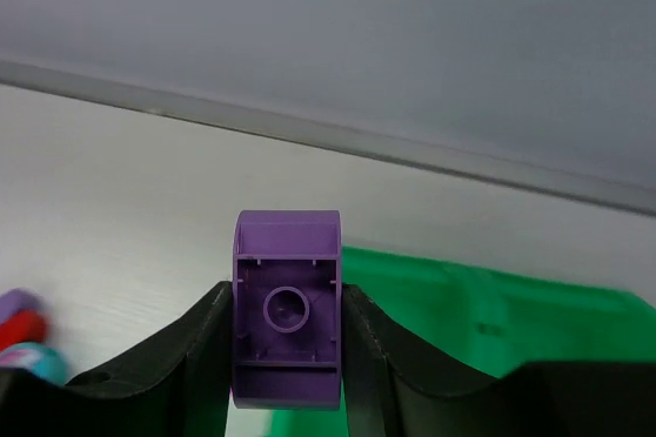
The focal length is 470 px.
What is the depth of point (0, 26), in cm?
42.6
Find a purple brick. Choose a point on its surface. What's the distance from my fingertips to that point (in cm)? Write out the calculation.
Where the fingertips would meet: pixel (286, 293), depth: about 14.9 cm
Purple brick: pixel (286, 250), depth: about 13.9 cm
Ahead = object depth - fingertip depth = 13.9 - 14.9 = -1.0 cm
Right of the fingertips: about 0.0 cm
Down from the fingertips: about -1.4 cm
Distance = sqrt(ahead^2 + right^2 + down^2) = sqrt((-1.0)^2 + 0.0^2 + (-1.4)^2) = 1.7 cm
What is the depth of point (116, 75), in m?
0.443
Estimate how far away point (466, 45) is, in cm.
31.3
